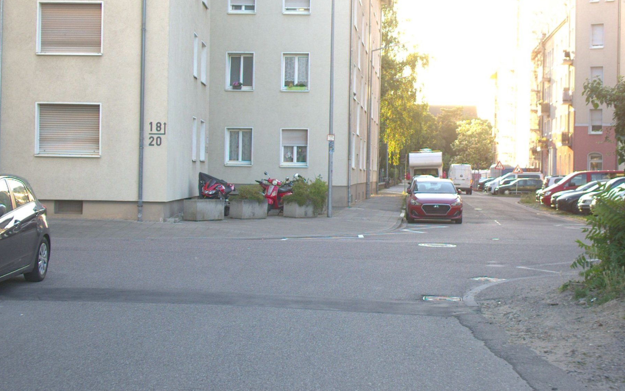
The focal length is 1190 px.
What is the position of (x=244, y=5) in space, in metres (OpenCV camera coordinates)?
(-2.79, -7.83, 49.13)

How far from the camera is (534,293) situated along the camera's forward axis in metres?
16.0

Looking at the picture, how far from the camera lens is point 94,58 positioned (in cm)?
3231

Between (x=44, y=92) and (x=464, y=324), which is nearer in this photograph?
(x=464, y=324)

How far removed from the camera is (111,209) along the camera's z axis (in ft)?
107

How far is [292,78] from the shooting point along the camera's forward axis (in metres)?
48.8

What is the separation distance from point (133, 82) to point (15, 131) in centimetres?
351

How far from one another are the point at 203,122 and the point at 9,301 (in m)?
24.8

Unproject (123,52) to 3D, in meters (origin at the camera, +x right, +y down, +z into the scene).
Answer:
(-5.17, -3.88, 32.33)

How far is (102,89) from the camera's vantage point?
106 ft

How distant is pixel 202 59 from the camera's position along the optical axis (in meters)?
38.1

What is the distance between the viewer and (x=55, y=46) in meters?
32.6

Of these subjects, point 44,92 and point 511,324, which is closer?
point 511,324

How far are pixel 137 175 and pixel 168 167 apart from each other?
33.5 inches

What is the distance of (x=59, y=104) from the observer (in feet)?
107

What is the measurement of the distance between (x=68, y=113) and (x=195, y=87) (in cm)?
479

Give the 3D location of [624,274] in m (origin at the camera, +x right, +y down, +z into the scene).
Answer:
(3.66, 0.92, 13.92)

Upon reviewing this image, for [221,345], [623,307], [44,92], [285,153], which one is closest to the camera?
[221,345]

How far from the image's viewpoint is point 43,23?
32414 mm

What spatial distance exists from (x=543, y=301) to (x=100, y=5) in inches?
814

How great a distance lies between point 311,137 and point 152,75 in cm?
1734

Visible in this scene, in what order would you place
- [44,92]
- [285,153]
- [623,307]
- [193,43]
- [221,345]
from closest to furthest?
[221,345]
[623,307]
[44,92]
[193,43]
[285,153]

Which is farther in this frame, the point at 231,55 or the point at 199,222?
the point at 231,55
